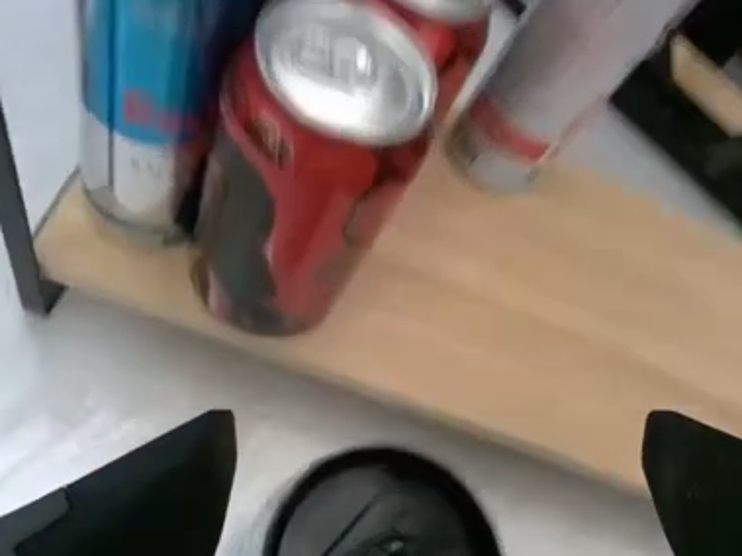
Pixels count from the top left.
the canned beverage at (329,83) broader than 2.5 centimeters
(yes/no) Yes
